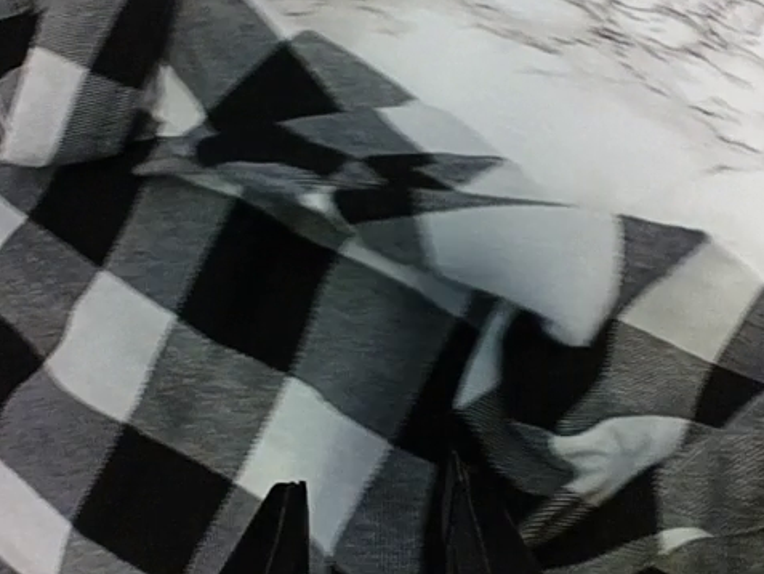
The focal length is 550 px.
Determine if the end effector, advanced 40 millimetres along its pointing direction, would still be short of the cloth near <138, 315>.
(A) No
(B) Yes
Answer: B
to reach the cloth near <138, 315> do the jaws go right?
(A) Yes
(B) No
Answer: B
